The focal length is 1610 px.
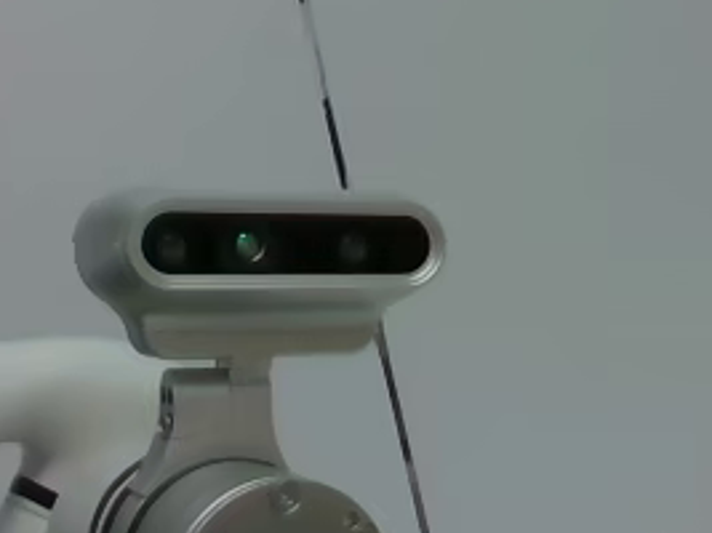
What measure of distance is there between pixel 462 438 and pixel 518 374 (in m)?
0.044

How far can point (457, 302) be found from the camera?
2.756ft

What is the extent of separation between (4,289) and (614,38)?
33.7cm

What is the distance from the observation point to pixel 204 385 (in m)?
0.443

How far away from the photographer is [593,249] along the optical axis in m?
0.841

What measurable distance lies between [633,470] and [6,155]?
14.18 inches

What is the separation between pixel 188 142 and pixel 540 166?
182 mm

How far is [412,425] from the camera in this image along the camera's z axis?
0.844m

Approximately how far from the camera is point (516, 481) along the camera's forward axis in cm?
84.6

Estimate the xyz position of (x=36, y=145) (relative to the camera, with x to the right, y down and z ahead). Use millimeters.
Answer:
(-159, -61, 818)

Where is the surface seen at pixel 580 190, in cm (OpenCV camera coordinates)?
(11.7, -4.0, 84.0)

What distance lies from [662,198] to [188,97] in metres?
0.253

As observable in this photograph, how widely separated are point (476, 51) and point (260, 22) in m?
0.113

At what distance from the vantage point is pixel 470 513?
0.846m

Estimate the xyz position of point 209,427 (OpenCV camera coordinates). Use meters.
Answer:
(-0.039, 0.043, 0.440)

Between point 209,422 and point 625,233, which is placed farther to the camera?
point 625,233

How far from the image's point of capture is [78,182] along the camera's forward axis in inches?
32.31

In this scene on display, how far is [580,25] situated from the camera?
836 millimetres

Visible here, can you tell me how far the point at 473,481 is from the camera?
84.5 cm

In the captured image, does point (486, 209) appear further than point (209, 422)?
Yes
